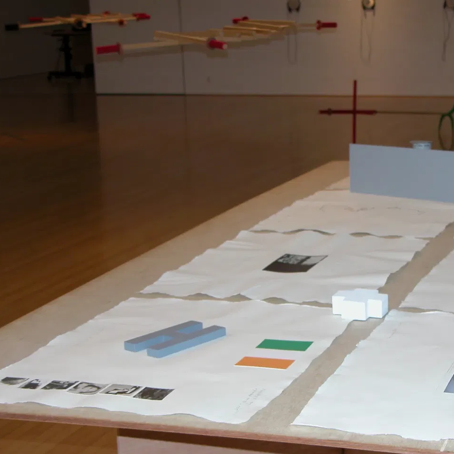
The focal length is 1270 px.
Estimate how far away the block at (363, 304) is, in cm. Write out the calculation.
Opposite edges: (332, 304), (388, 304)
Real size: about 12.5 cm
Size in the image = 388 - 332 = 56 px
Depth = focal length * real size / size in the image = 1270 * 12.5 / 56 = 283.5 cm
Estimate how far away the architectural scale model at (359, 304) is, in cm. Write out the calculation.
Opposite edges: (332, 304), (388, 304)
Real size: about 12.5 cm
Size in the image = 388 - 332 = 56 px
Depth = focal length * real size / size in the image = 1270 * 12.5 / 56 = 283.5 cm
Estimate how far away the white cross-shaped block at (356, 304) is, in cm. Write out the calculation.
Opposite edges: (331, 305), (388, 304)
Real size: about 12.5 cm
Size in the image = sqrt((388 - 331)^2 + (305 - 304)^2) = 57 px
Depth = focal length * real size / size in the image = 1270 * 12.5 / 57 = 278.5 cm
